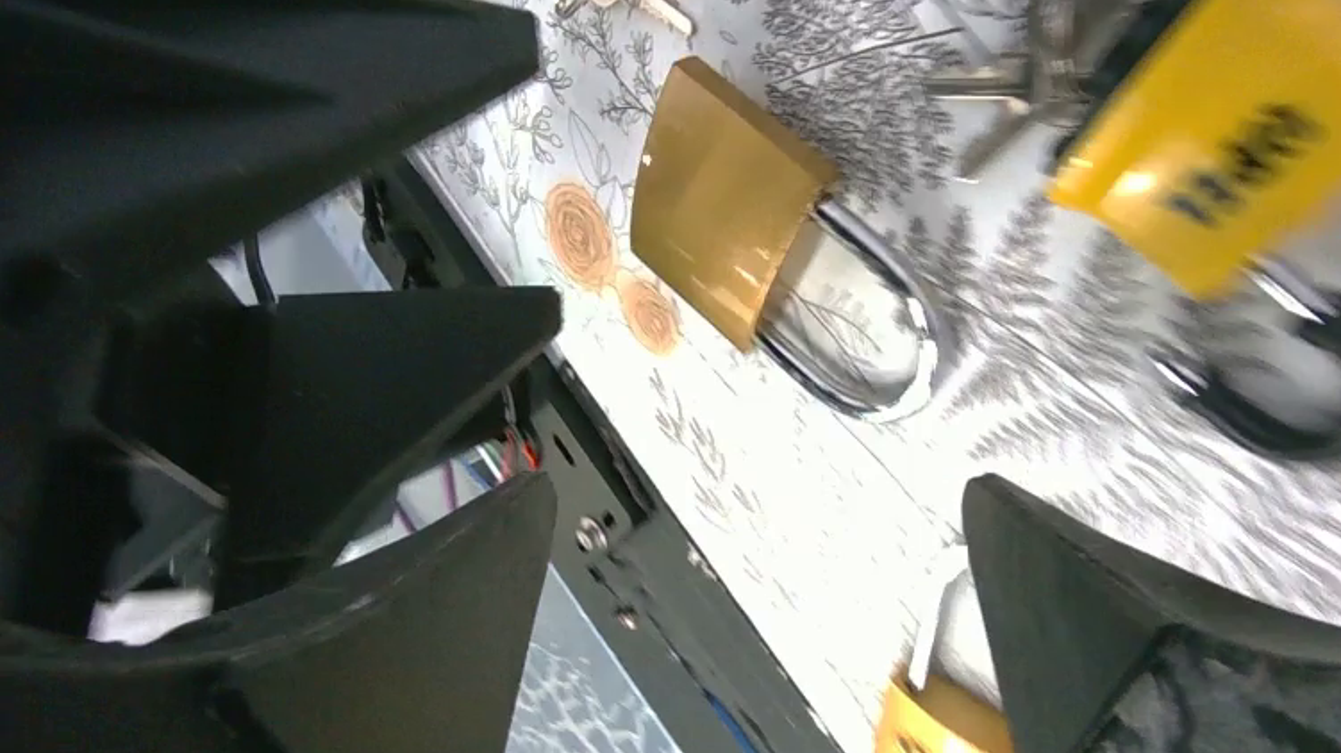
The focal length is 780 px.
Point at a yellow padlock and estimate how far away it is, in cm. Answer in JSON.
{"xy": [1250, 115], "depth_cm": 11.0}
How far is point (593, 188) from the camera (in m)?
0.260
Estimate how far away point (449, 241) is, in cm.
32.7
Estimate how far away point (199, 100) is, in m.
0.103
